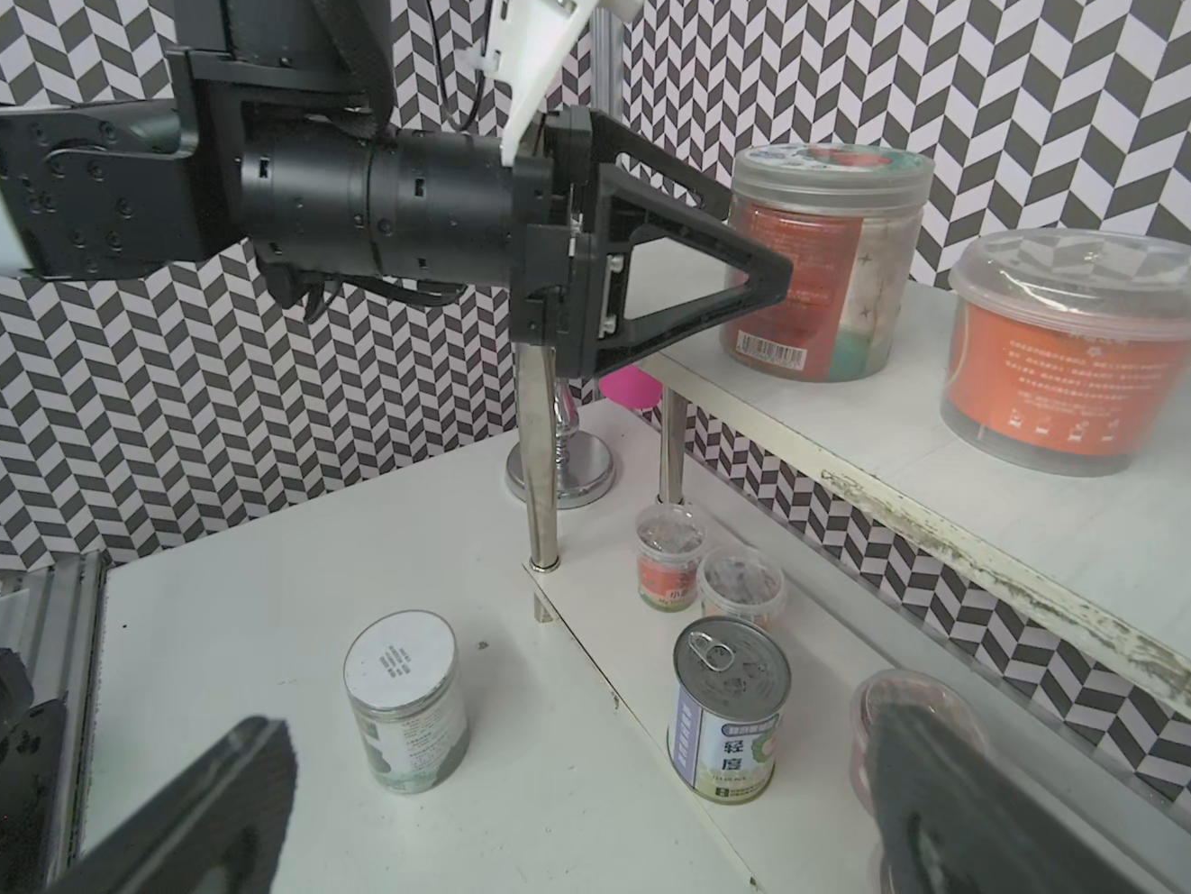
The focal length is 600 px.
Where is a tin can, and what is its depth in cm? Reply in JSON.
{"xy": [729, 662], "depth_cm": 39.4}
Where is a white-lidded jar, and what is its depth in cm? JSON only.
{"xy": [831, 200], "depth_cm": 24.3}
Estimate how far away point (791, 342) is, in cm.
27.6
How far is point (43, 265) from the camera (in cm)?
22.8
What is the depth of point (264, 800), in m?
0.088
